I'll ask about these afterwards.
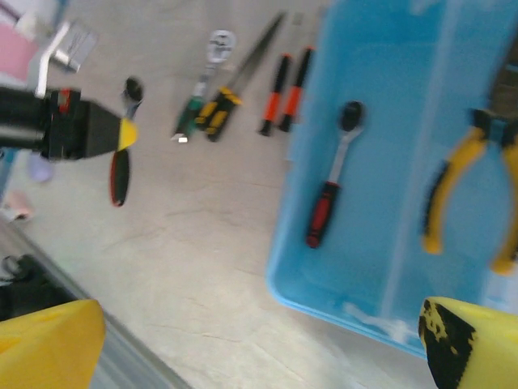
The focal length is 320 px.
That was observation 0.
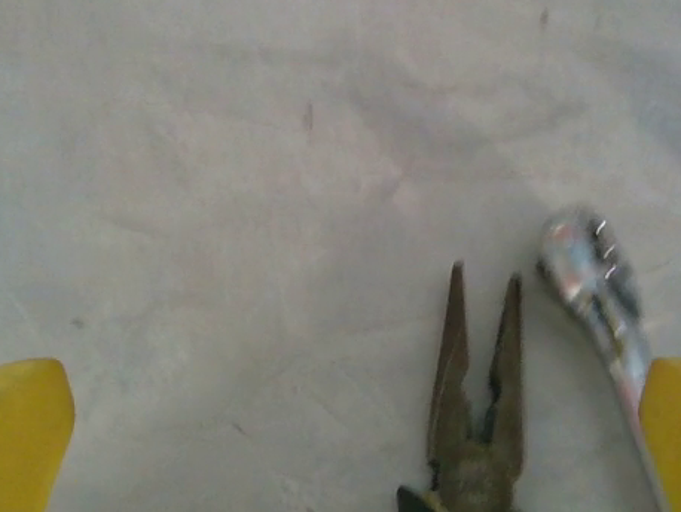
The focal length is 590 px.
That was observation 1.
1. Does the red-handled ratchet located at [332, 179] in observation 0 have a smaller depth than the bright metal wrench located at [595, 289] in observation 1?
No
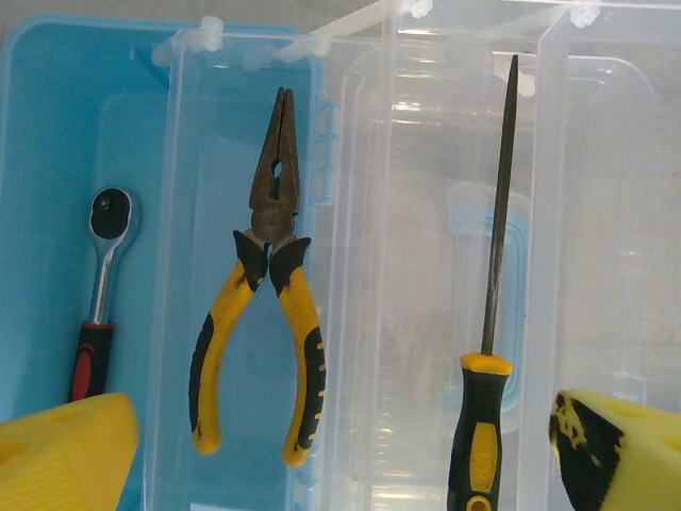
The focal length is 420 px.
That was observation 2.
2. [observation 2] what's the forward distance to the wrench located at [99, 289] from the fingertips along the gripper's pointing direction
6.1 in
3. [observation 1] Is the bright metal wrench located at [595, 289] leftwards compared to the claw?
No
